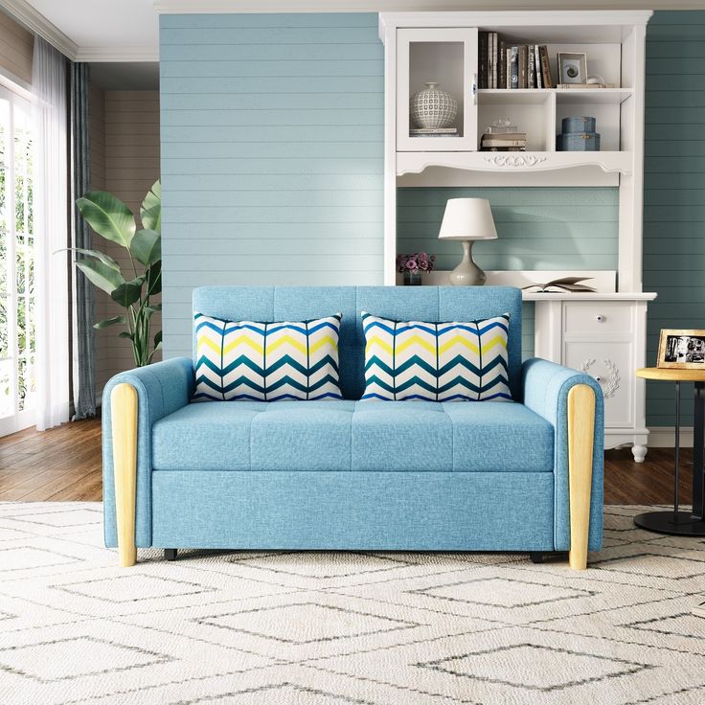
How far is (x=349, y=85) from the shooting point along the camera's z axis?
4684 millimetres

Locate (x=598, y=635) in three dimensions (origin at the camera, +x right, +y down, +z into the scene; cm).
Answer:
(58, 67, 194)

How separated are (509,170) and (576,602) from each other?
279 centimetres

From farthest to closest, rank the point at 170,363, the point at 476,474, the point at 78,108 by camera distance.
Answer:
the point at 78,108
the point at 170,363
the point at 476,474

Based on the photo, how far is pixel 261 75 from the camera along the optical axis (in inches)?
184

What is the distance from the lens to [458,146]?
435 cm

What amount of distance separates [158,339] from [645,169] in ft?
10.9

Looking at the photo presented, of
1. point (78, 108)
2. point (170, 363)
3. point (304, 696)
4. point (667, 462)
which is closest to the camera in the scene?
point (304, 696)

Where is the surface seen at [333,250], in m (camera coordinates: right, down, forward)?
(-0.11, -0.59, 4.72)

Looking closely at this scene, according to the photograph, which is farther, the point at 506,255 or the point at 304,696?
the point at 506,255

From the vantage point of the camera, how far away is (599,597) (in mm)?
2201

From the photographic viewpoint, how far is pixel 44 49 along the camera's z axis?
5.36 m

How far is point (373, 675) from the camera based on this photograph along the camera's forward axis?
1.71m

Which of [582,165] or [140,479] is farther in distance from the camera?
[582,165]

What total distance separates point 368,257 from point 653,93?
1889 mm

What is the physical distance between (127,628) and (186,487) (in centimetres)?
55

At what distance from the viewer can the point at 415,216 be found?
4770 millimetres

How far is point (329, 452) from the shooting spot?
2.43 m

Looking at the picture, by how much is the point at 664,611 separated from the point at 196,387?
1747mm

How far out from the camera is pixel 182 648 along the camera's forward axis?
1.86 meters

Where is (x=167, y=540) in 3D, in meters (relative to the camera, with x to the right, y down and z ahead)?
(-0.56, 0.57, 2.47)

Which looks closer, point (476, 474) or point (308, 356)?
point (476, 474)

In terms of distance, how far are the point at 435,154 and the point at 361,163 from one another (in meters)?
0.52
